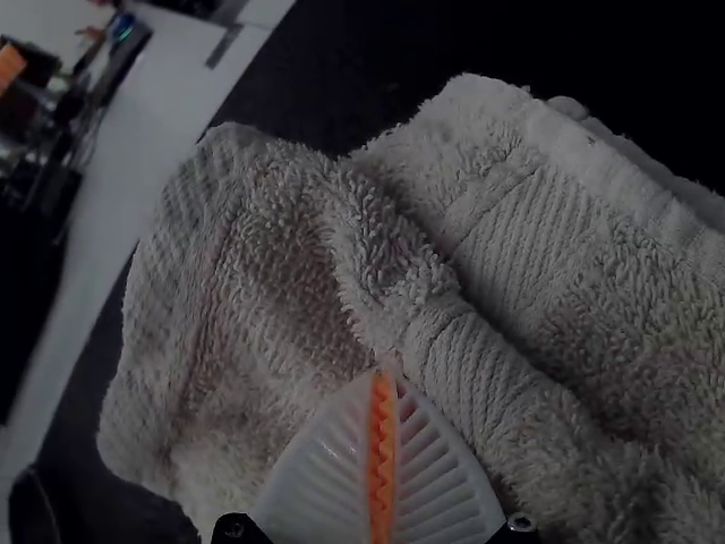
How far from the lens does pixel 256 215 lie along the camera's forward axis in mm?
145

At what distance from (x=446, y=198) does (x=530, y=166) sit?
0.023 meters

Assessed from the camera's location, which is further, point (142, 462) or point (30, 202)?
point (30, 202)

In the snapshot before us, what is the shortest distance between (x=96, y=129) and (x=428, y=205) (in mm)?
991

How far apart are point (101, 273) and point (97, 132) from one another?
1.783ft

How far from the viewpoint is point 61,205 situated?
0.846 metres

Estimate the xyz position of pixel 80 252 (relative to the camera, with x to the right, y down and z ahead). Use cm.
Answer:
(-32.8, -3.6, 64.0)

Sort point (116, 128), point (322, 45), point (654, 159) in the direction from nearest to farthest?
point (654, 159) → point (322, 45) → point (116, 128)

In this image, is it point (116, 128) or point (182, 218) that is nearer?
point (182, 218)

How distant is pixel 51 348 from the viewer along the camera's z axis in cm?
59.4

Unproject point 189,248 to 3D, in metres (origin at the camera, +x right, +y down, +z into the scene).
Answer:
(-0.044, -0.009, 0.149)

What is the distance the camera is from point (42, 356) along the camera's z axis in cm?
62.4

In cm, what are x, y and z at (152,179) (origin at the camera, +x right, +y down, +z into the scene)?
(-18.3, -8.7, 49.1)

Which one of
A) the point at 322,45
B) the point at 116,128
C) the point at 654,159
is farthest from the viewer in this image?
the point at 116,128

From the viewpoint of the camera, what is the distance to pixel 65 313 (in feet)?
1.952

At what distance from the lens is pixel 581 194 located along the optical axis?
0.436ft

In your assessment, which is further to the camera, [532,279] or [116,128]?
[116,128]

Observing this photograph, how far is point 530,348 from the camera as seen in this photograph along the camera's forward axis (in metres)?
0.133

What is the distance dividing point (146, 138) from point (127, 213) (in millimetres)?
112

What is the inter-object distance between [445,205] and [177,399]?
0.274 feet

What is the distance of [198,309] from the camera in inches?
5.79

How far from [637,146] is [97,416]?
1.048 ft

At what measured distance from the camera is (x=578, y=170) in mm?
134
